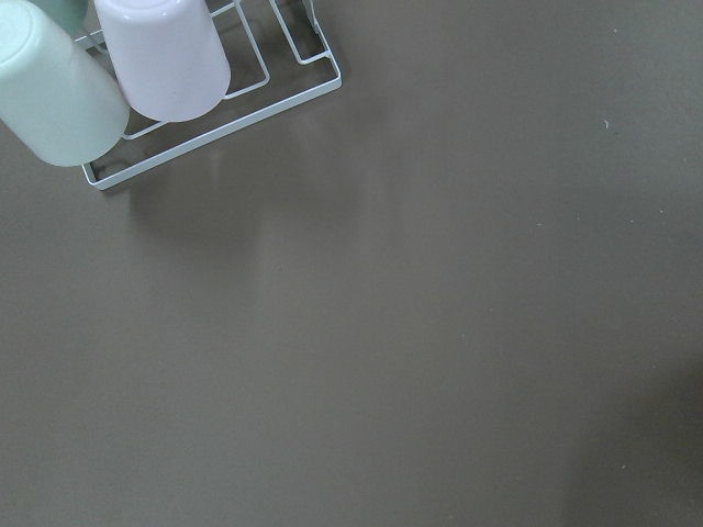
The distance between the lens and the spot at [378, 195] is 16.6 inches.
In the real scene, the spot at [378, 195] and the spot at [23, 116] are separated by 9.8 inches, point to point.
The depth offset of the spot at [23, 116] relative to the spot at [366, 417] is -3.7 inches.
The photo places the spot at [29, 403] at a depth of 15.9 inches.
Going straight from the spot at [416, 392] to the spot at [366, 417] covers 1.7 inches.
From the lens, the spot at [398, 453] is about 15.4 inches away.
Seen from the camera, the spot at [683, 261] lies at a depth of 16.0 inches.
